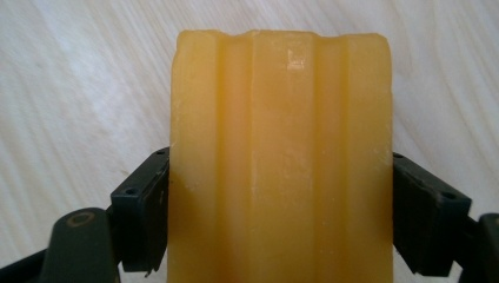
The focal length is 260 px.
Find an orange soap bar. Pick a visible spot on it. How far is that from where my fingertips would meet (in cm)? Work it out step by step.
Where the fingertips would meet: at (269, 156), depth: about 11.2 cm
Orange soap bar: at (279, 214), depth: about 7.4 cm
Ahead = object depth - fingertip depth = 7.4 - 11.2 = -3.8 cm
Right of the fingertips: about 0.0 cm
Down from the fingertips: about 1.4 cm
Distance = sqrt(ahead^2 + right^2 + down^2) = sqrt((-3.8)^2 + 0.0^2 + 1.4^2) = 4.0 cm
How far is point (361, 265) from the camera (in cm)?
7.5
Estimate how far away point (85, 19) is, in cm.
11.5
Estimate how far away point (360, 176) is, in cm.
7.5
